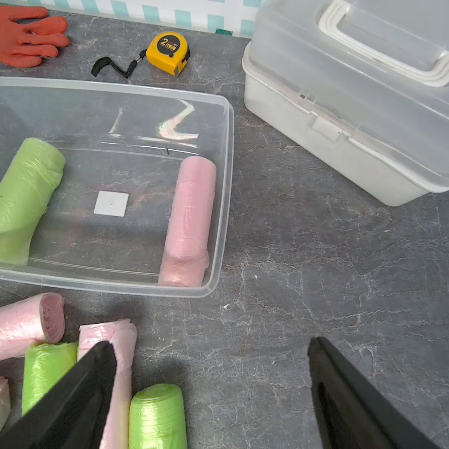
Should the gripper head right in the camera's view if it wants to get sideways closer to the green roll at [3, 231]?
No
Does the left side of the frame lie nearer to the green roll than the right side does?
Yes
